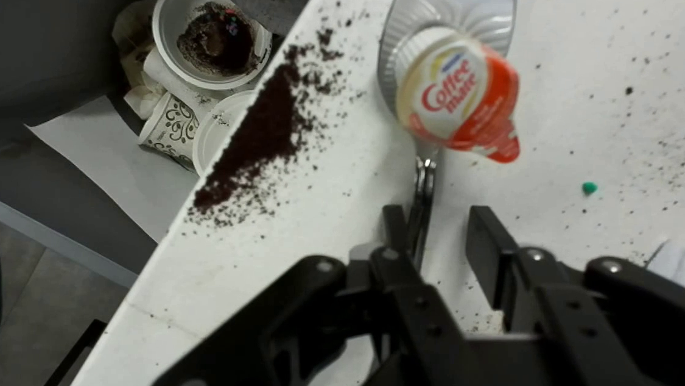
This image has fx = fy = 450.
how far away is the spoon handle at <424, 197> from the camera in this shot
6.7 inches, roughly.
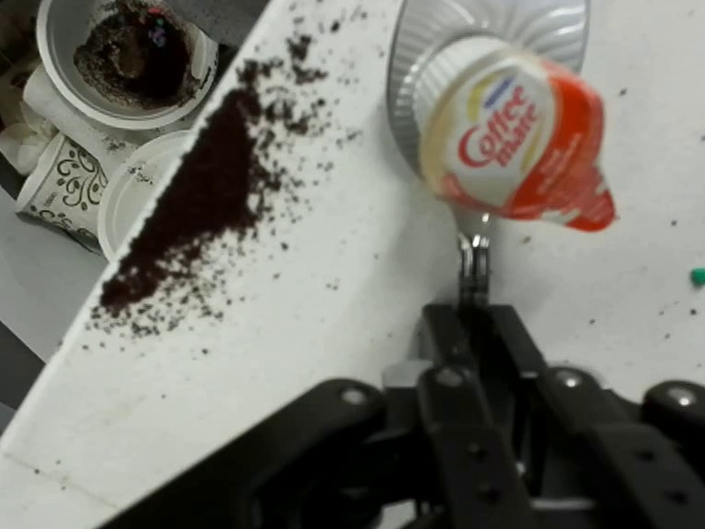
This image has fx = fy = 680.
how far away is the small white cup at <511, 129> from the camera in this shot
4.9 inches, roughly.
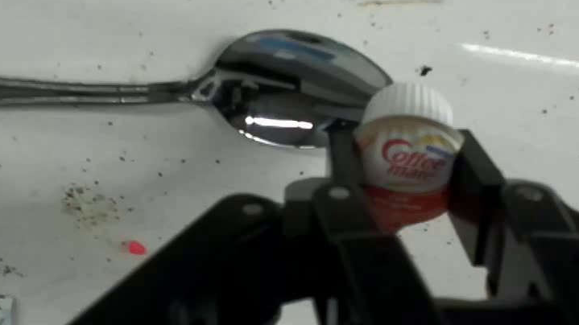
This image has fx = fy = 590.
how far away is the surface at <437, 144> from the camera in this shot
6.1 inches, roughly.
